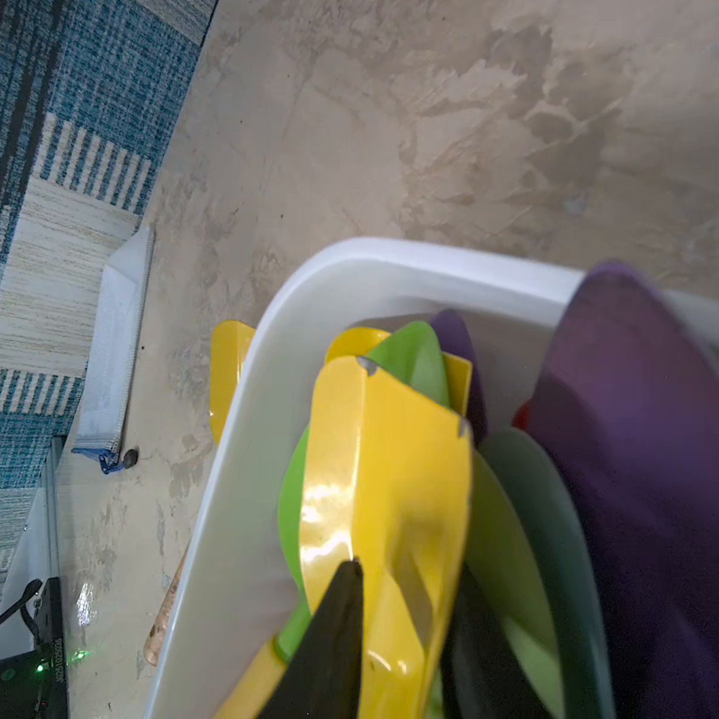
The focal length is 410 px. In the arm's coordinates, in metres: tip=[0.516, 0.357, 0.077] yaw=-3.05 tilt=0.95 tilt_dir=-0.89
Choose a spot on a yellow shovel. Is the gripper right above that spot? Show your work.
Yellow shovel: at (392, 449)
Spot straight below the gripper: (400, 587)
Gap right in the picture ≈ 0.000 m
Gap up in the picture ≈ 0.029 m
Picture right, in the arm's axes = (cos(yaw), sin(yaw)) = (cos(-3.05), sin(-3.05)) = (-0.996, -0.091)
Picture up, in the arm's axes = (-sin(yaw), cos(yaw)) = (0.091, -0.996)
Move = gap right * picture right + gap up * picture up = 0.000 * (-0.996, -0.091) + 0.029 * (0.091, -0.996) = (0.003, -0.029) m
Target = tip + move = (0.516, 0.357) + (0.003, -0.029) = (0.519, 0.328) m
Length of the move = sqrt(0.003^2 + (-0.029)^2) = 0.029 m
Lined up (within 0.02 m)? 0.029 >= 0.02, so no
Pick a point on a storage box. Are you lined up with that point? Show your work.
Storage box: at (392, 260)
Spot straight below the gripper: (400, 587)
Gap right in the picture ≈ 0.007 m
Gap up in the picture ≈ 0.072 m
Picture right, in the arm's axes = (cos(yaw), sin(yaw)) = (cos(-3.05), sin(-3.05)) = (-0.996, -0.091)
Picture up, in the arm's axes = (-sin(yaw), cos(yaw)) = (0.091, -0.996)
Move = gap right * picture right + gap up * picture up = 0.007 * (-0.996, -0.091) + 0.072 * (0.091, -0.996) = (0.000, -0.072) m
Target = tip + move = (0.516, 0.357) + (0.000, -0.072) = (0.516, 0.285) m
Length of the move = sqrt(0.000^2 + (-0.072)^2) = 0.072 m
Lined up (within 0.02 m)? 0.072 >= 0.02, so no
